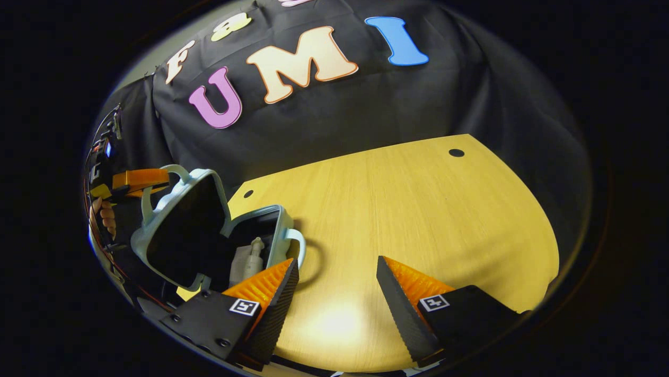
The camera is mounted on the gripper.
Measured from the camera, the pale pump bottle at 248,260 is 34 centimetres away.
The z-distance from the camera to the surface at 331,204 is 48 centimetres.
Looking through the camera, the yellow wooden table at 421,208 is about 35 centimetres away.
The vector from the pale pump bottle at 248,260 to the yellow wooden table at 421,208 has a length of 43 centimetres.
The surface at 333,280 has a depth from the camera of 29 centimetres.
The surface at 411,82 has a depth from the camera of 47 centimetres.
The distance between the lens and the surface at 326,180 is 60 centimetres.
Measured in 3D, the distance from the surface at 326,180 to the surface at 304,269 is 36 centimetres.
